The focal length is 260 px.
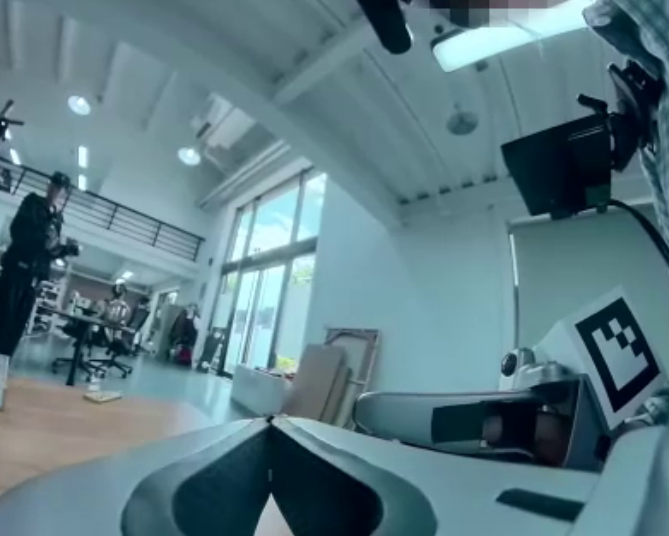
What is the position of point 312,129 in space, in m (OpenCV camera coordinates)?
(-0.135, -1.090, 1.938)

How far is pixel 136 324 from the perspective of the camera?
2.575 meters

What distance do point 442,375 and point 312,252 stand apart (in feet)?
8.748

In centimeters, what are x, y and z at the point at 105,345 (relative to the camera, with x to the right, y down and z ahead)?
(-248.3, 84.3, 204.5)

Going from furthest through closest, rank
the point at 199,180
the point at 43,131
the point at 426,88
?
1. the point at 199,180
2. the point at 43,131
3. the point at 426,88

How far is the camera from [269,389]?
109.26 inches

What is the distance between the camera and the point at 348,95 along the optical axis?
1.836 meters

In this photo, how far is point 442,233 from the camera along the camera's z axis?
283.8 cm

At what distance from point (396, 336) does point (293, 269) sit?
2.233m

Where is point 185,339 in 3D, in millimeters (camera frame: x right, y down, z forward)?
(-2959, 1461, 4501)

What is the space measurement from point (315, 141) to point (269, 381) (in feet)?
8.431

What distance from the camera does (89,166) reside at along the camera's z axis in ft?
12.435

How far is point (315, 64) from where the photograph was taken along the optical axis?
4.626ft

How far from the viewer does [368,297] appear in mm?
3084

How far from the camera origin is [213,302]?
5010 millimetres

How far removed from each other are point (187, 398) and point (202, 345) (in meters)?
2.366

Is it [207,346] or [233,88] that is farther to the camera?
[207,346]

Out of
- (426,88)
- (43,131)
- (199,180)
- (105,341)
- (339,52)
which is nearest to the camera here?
(339,52)

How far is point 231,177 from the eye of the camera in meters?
5.263

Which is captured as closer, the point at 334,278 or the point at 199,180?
the point at 334,278

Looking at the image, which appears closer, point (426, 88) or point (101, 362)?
point (426, 88)

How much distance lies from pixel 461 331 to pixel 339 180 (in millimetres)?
1793

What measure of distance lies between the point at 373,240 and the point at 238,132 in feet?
12.013
